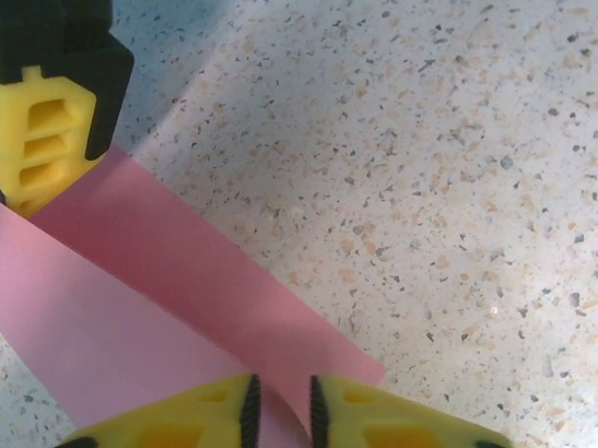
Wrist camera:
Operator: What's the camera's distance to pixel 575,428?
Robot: It's roughly 10.8 centimeters from the lens.
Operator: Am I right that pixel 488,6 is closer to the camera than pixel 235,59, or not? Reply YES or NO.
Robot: YES.
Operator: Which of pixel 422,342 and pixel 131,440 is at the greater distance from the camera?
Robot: Pixel 422,342.
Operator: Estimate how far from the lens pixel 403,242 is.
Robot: Around 12.8 centimeters.
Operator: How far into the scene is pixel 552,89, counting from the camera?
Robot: Depth: 12.1 centimeters.
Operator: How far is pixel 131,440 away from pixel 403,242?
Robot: Approximately 9.2 centimeters.
